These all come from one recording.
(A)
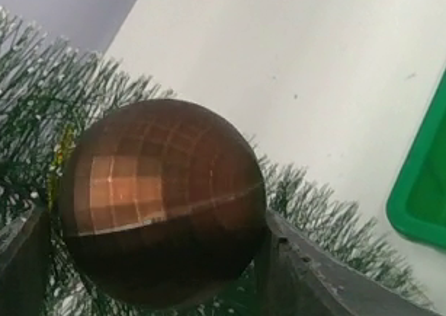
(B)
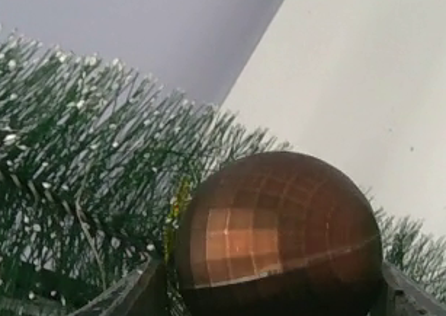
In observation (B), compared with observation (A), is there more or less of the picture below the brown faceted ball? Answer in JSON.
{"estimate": "less"}
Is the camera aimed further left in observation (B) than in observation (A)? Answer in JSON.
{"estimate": "yes"}
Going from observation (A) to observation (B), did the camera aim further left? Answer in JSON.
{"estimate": "yes"}
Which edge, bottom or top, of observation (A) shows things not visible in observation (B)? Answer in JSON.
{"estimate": "bottom"}
